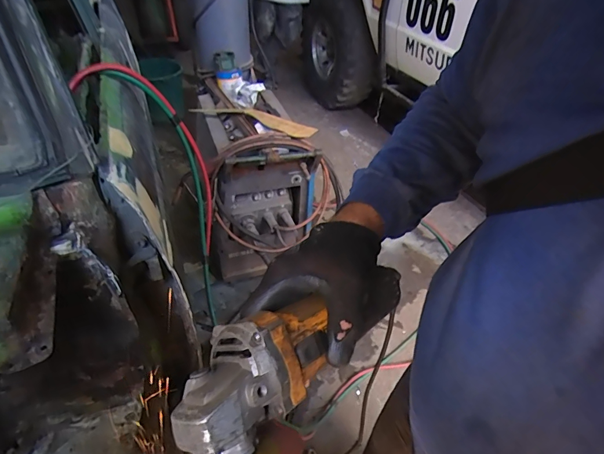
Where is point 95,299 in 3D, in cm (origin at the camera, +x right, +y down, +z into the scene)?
(-23.6, 8.3, 43.7)

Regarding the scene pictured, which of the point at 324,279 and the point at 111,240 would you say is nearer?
the point at 324,279

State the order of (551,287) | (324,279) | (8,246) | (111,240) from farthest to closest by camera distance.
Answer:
(111,240), (8,246), (324,279), (551,287)

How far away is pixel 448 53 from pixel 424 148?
193.0 cm

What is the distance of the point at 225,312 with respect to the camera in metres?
1.64

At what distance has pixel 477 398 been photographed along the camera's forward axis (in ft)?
0.95

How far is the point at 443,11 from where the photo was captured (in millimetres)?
2008

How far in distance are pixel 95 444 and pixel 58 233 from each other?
0.22 metres

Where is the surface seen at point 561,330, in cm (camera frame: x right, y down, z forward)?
(15.9, 6.3, 23.4)

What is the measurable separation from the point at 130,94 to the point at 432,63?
6.003 feet

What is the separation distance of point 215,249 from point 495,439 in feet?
4.29

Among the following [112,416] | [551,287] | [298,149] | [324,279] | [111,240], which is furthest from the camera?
[298,149]

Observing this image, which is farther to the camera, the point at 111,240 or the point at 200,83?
the point at 200,83

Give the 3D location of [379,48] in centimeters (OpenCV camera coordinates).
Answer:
(52.0, -118.9, 255.7)

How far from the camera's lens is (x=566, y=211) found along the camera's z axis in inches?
8.38

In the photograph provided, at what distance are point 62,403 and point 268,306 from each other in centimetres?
25.5

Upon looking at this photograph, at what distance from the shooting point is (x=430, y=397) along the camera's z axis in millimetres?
334

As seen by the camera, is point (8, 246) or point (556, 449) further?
point (8, 246)

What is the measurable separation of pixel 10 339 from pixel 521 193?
0.40 metres

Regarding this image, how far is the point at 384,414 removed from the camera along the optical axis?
68.5 centimetres

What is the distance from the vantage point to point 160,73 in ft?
8.28

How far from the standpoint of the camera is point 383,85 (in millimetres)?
2683

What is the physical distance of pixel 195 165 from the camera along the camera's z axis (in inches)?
44.29
